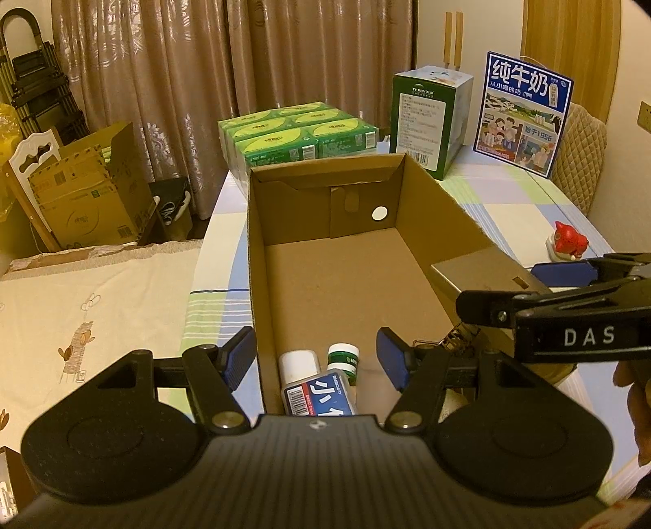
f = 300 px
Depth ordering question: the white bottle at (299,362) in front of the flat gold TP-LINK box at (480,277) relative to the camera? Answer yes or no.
No
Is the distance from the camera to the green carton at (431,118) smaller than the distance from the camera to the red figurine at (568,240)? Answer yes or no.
No
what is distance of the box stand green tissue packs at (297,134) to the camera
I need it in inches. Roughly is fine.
Its depth is about 20 in.
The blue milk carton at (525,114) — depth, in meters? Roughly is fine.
The depth is 0.55 m.
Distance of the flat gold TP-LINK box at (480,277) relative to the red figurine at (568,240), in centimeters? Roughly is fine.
Around 34 cm, point to point.
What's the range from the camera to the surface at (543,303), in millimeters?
Its depth is about 98 mm.
